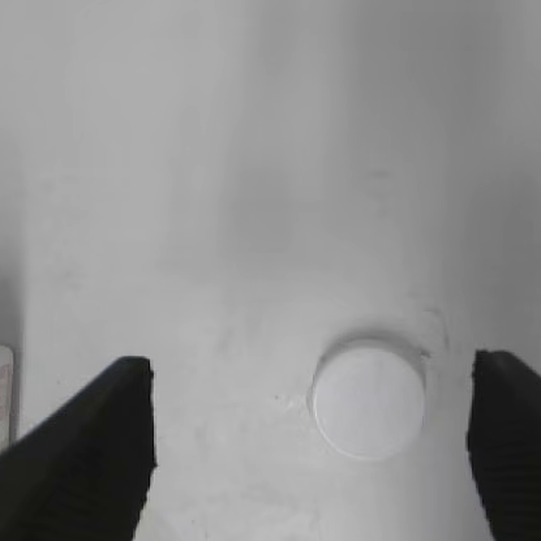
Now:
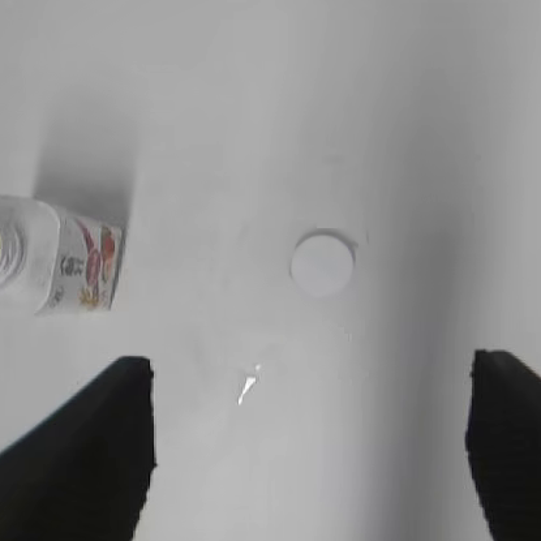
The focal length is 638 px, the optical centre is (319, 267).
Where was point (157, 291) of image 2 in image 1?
hidden
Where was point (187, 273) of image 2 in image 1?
hidden
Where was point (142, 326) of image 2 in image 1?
hidden
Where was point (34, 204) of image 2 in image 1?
out of view
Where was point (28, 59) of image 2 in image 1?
out of view
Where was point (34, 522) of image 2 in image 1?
on the gripper
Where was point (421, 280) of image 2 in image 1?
out of view
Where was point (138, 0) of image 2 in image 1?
out of view
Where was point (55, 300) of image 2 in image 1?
out of view
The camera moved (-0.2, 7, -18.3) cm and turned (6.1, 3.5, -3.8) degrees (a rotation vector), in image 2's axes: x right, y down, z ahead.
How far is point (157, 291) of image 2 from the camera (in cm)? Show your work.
In image 1: hidden, so can't triangulate
Estimated depth ≈ 40.1 cm
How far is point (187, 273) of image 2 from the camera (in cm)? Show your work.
In image 1: hidden, so can't triangulate
Estimated depth ≈ 40.1 cm
